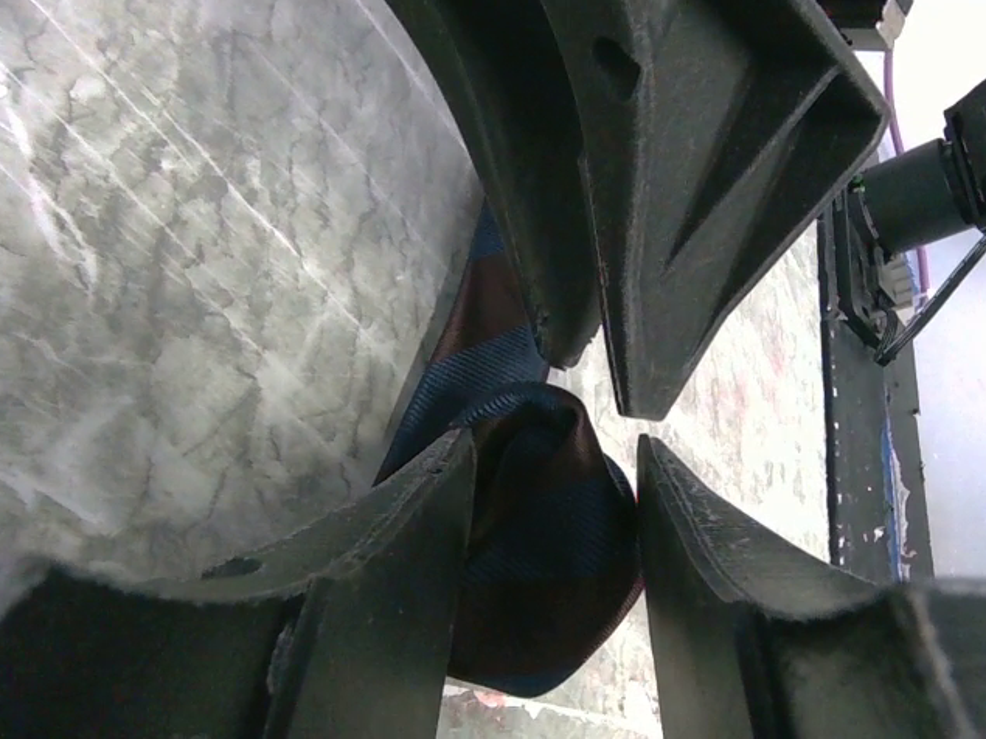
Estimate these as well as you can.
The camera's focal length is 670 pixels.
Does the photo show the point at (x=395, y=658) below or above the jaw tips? below
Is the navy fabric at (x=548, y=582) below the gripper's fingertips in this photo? yes
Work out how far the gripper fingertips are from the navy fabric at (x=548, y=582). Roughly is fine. 29 millimeters
